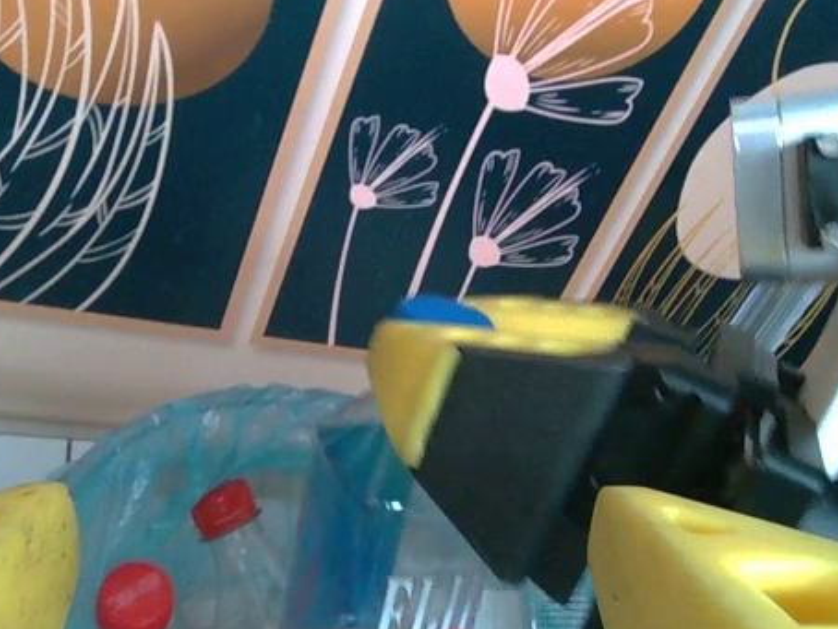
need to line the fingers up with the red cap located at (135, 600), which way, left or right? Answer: Left
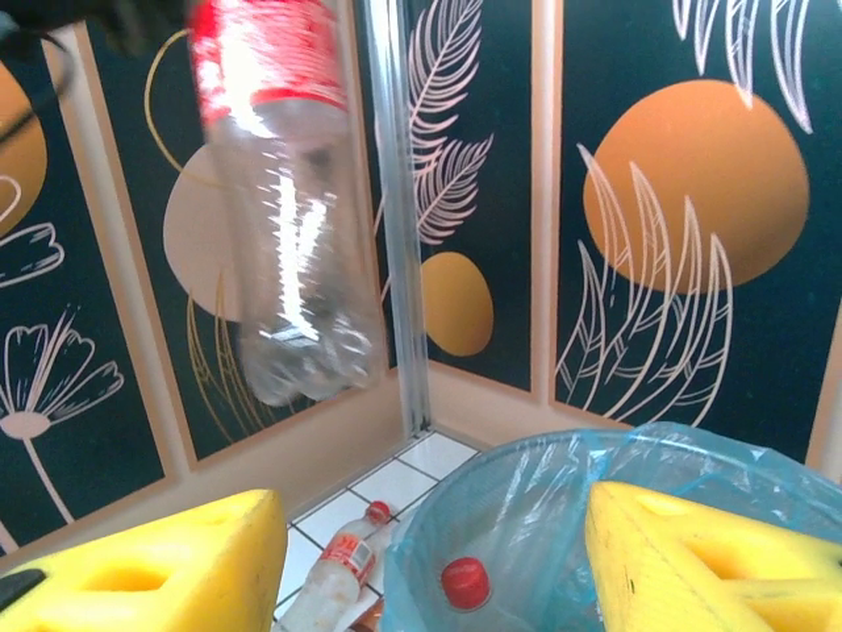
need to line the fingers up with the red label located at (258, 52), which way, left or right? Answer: Left
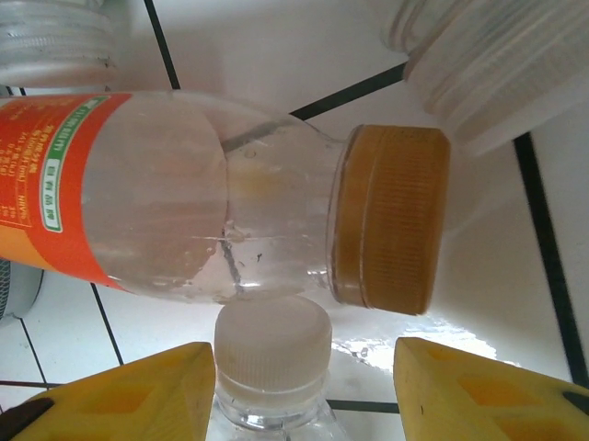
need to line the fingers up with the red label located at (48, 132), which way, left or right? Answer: Left
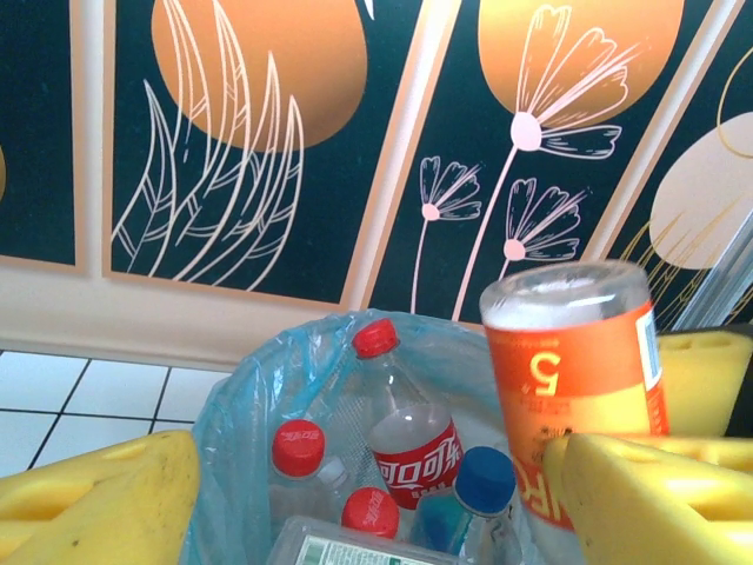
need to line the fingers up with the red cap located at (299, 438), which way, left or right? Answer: Left
